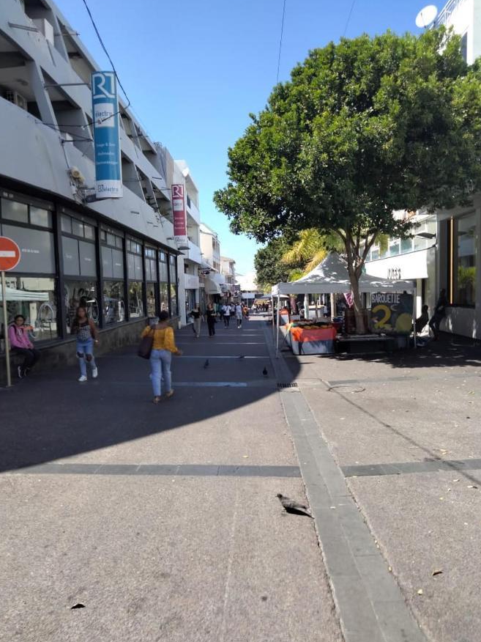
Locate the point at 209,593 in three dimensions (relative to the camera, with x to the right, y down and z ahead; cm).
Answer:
(-19, 168, 295)

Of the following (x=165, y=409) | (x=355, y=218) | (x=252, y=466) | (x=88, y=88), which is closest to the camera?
(x=252, y=466)

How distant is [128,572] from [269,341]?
1771 centimetres

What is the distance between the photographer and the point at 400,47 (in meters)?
11.6

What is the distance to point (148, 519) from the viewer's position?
3964 mm

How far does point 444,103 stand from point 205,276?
140 ft

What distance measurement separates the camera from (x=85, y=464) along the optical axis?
209 inches

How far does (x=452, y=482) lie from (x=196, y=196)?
46.5 meters

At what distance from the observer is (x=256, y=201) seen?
1337 centimetres

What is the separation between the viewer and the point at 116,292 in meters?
19.0

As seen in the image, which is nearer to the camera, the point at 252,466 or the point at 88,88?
the point at 252,466

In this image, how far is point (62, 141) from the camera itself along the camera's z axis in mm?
12454

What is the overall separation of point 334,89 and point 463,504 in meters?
10.9

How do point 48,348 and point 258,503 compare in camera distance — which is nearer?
point 258,503

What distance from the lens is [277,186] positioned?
11250 millimetres

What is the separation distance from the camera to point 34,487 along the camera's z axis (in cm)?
467

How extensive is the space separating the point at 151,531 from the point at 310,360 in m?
10.3

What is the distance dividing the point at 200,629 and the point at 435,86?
465 inches

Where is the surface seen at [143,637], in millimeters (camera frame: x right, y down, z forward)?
(-519, 1696, 2579)

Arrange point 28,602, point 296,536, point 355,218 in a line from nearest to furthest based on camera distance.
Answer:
point 28,602
point 296,536
point 355,218

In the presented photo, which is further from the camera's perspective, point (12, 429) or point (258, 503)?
point (12, 429)

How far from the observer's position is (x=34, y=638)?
2.57 metres

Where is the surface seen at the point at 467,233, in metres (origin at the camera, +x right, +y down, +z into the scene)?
(8.60, -3.32, 18.11)
